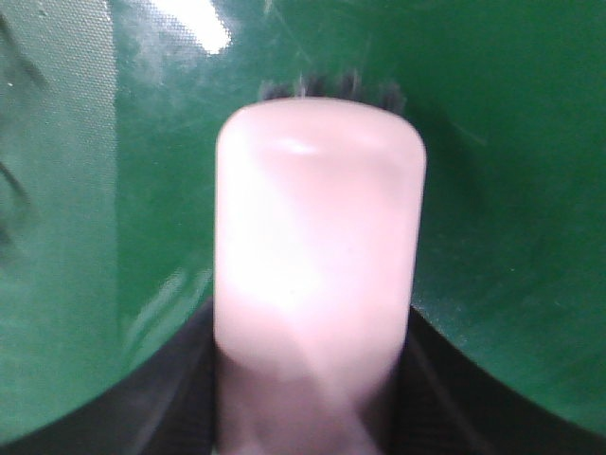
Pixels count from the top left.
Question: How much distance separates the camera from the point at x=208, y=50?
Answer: 16.8 centimeters

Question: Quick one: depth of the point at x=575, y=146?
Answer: 17.2 centimeters

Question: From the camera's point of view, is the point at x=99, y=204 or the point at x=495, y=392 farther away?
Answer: the point at x=99, y=204

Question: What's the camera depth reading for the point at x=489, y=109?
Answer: 16.9 centimeters

